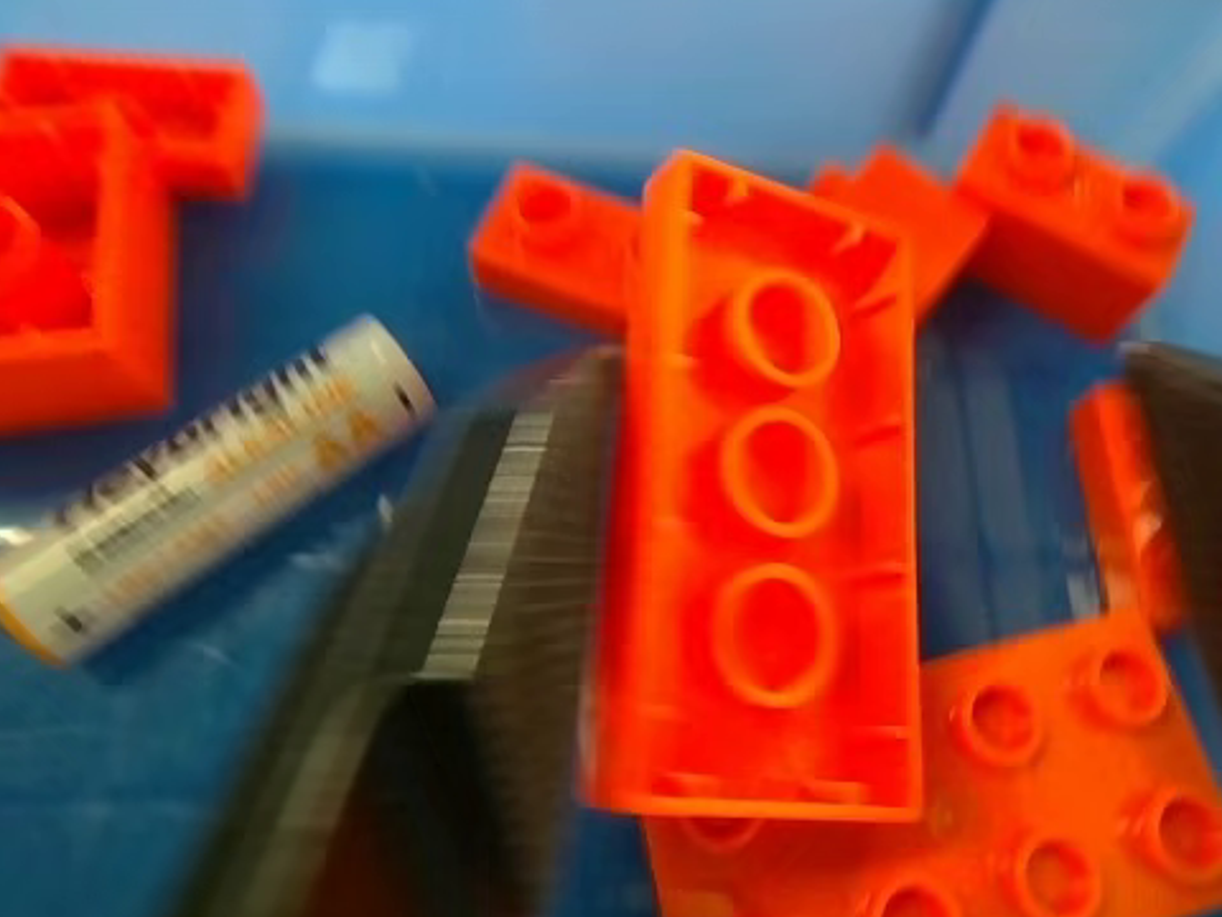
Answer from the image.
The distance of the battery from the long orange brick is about 7 cm.
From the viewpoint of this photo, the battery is 11 cm away.
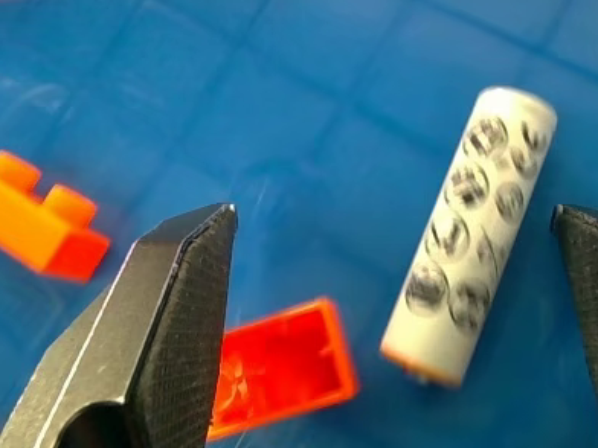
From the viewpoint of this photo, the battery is 10 cm away.
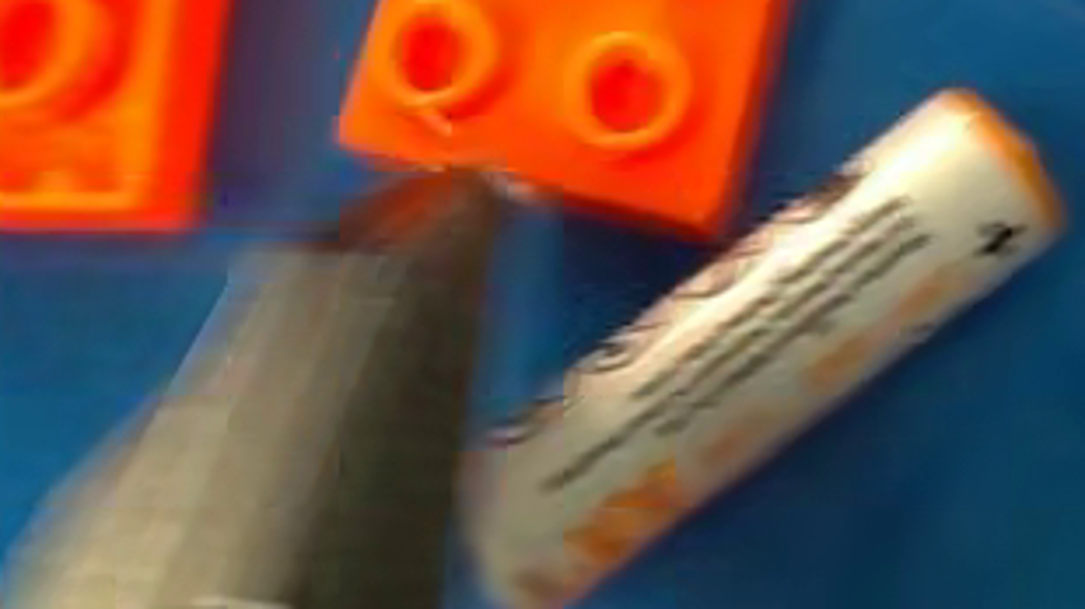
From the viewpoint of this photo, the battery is 10 cm away.
